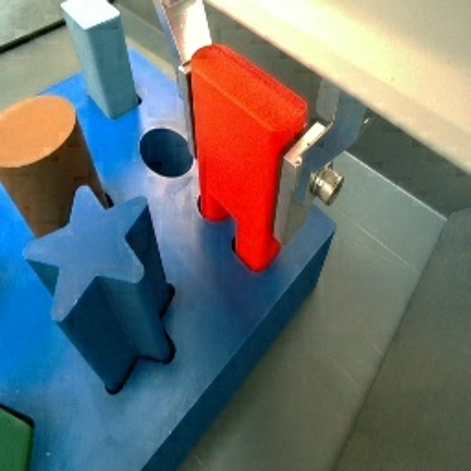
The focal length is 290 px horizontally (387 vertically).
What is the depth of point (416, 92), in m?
0.063
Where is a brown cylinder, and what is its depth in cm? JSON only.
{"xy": [45, 157], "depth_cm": 12.0}
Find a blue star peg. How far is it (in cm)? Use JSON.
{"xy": [103, 271], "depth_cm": 9.7}
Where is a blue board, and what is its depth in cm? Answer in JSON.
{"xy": [223, 317], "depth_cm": 13.9}
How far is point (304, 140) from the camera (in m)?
0.104
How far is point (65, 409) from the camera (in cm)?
11.6
